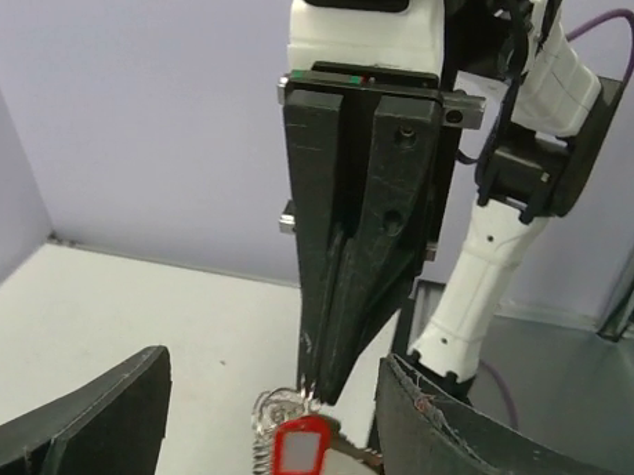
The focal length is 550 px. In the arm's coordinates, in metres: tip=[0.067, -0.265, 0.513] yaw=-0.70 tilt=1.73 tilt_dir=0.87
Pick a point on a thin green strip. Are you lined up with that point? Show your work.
Thin green strip: pixel (329, 78)
Spot straight below the gripper: below the picture
Gap right in the picture ~ 0.020 m
Gap up in the picture ~ 0.106 m
Picture right, in the arm's axes = (cos(yaw), sin(yaw)) = (cos(-0.70), sin(-0.70)) = (0.765, -0.644)
Picture up, in the arm's axes = (-sin(yaw), cos(yaw)) = (0.644, 0.765)
Move = gap right * picture right + gap up * picture up = 0.020 * (0.765, -0.644) + 0.106 * (0.644, 0.765) = (0.084, 0.068) m
Target = tip + move = (0.067, -0.265) + (0.084, 0.068) = (0.151, -0.197) m
Distance to move = sqrt(0.084**2 + 0.068**2) = 0.108 m
Lined up (within 0.02 m)? 0.108 >= 0.02, so no
